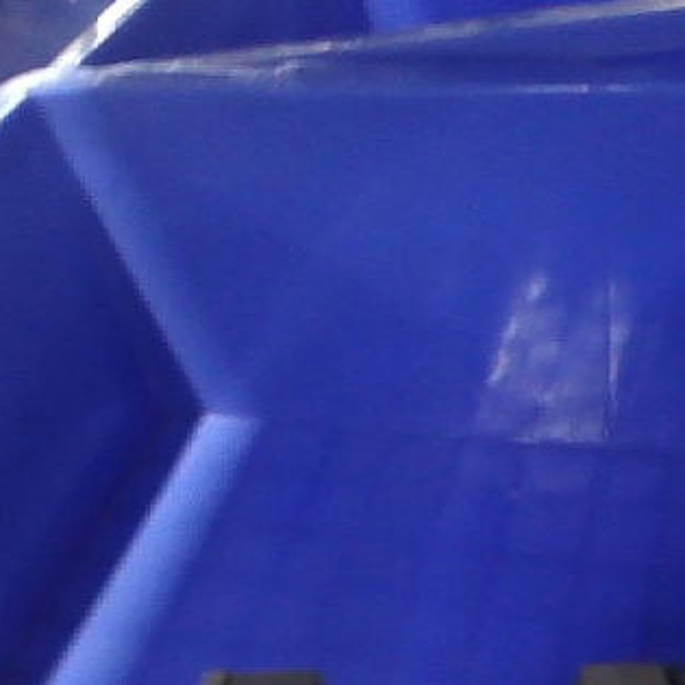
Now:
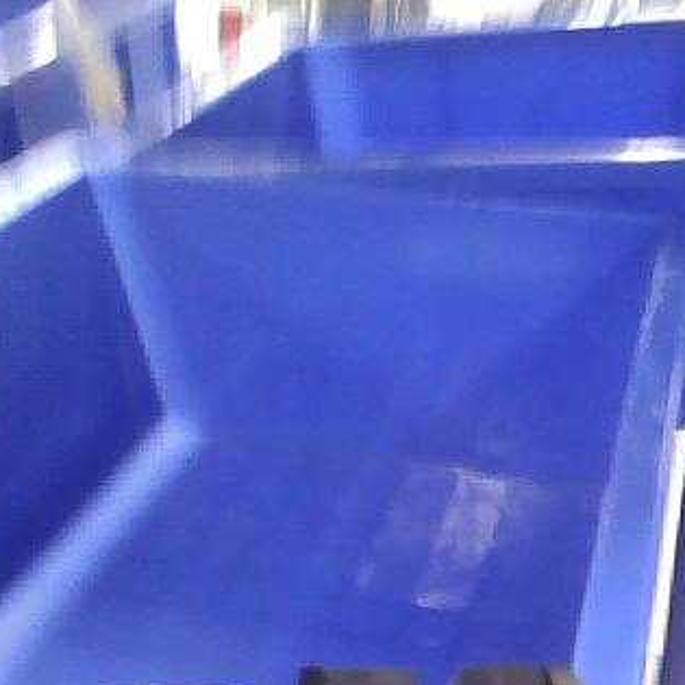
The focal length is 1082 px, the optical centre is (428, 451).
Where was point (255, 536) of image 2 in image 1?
[333, 572]
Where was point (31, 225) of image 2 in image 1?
out of view
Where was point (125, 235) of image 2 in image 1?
[103, 173]
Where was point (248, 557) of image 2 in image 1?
[328, 609]
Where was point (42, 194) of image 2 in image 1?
out of view
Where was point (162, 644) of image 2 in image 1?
out of view
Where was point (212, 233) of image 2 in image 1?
[220, 161]
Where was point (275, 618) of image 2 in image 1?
out of view
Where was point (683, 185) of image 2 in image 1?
out of view
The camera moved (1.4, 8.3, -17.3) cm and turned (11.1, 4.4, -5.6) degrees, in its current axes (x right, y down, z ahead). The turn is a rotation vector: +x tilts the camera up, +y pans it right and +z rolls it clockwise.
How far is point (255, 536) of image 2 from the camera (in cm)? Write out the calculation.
Match in image 1: (333, 572)
Lens distortion: small
With the camera's turn undone = (333, 572) rotated by (-11.1, -4.4, 5.6) degrees = (220, 779)
Shift in y = 779 − 536 = 243 px
Pixels from centre = 779 − 451 = 328 px
Depth = (focal length × move down − pixels from centre × move ahead) / shift = (1082 × 8.3 − 328 × (-17.3)) / 243 = (8980.6 − (-5674.4)) / 243 = 14655 / 243 = 60.3 cm
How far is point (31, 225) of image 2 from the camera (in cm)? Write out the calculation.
Match in image 1: out of view, so can't triangulate
Depth by eye ≈ 56.6 cm
